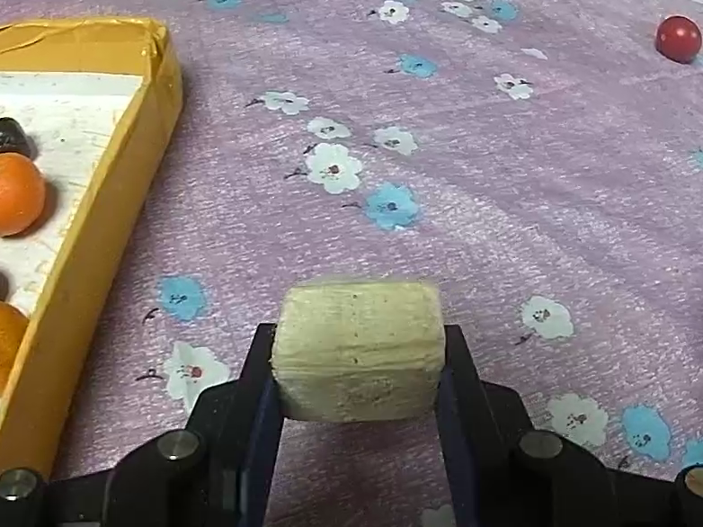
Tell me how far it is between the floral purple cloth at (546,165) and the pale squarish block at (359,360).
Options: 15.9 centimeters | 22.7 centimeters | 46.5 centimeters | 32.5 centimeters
15.9 centimeters
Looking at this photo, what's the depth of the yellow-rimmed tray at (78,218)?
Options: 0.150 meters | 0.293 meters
0.150 meters
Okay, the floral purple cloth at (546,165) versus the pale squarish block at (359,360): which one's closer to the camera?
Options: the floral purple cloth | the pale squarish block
the pale squarish block
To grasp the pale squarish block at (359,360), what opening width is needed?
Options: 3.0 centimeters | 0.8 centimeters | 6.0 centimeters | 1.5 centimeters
3.0 centimeters
